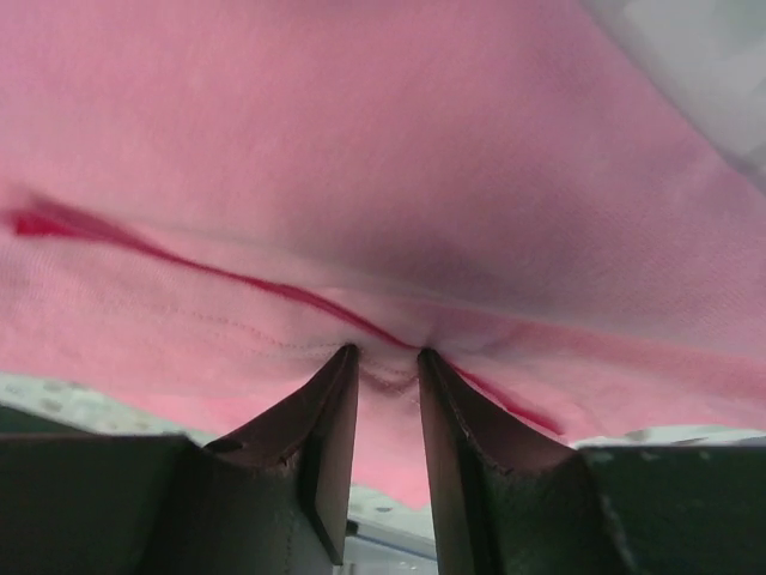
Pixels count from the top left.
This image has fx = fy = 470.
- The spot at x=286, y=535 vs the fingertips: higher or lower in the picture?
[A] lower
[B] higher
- A
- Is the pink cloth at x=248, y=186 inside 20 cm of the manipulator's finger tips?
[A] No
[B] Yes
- B
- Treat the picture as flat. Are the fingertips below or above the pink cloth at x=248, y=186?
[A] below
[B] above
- A
